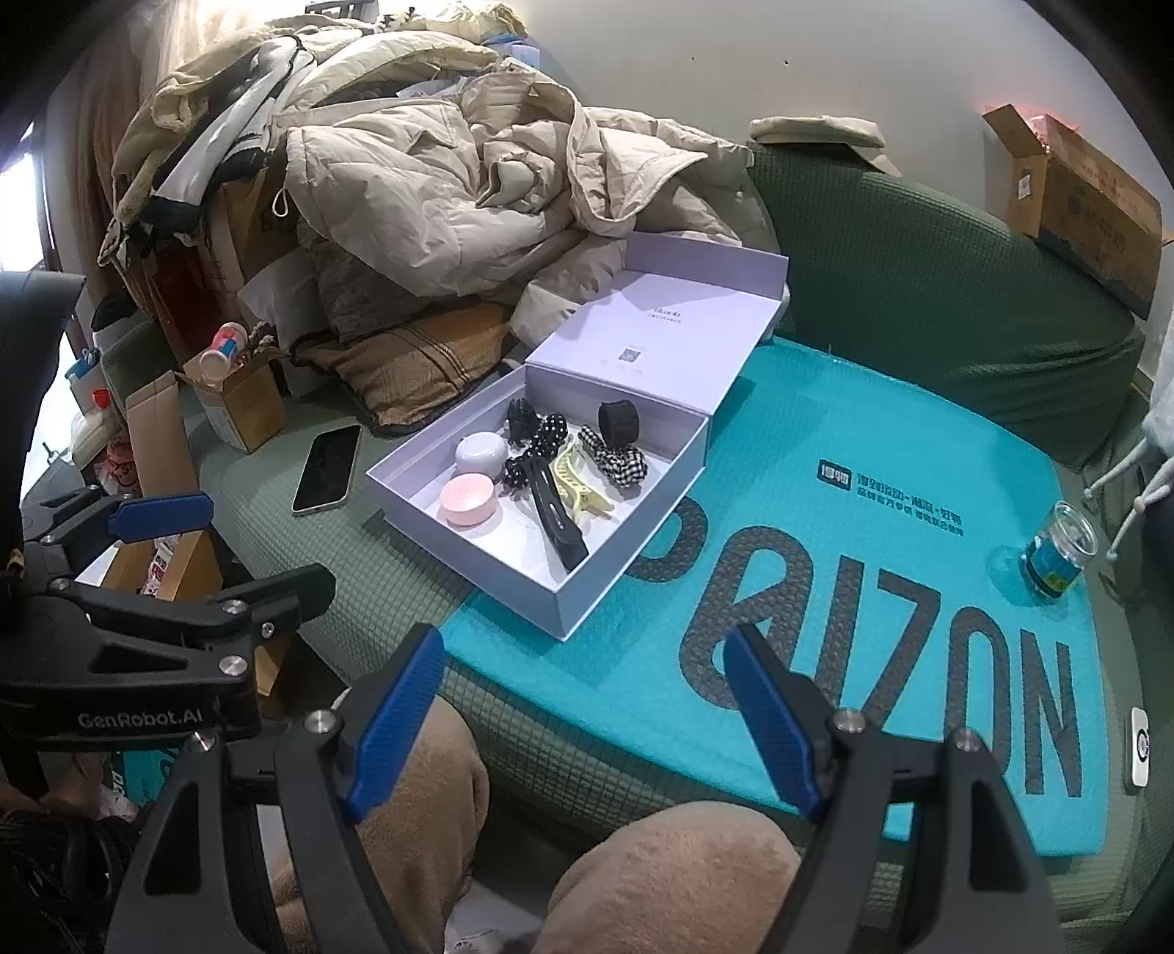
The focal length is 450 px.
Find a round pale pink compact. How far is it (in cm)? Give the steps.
Pixel: (470, 494)
Edge pixels: (440, 504), (496, 495)
Size in the image = √((496 − 440)² + (504 − 495)²) = 57 px
Actual size ≈ 5.1 cm
Distance = focal length × actual size ÷ size in the image = 450 × 5.1 ÷ 57 = 40.3 cm
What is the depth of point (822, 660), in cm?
28.8
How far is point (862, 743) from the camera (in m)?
0.062
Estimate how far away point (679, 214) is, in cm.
56.2
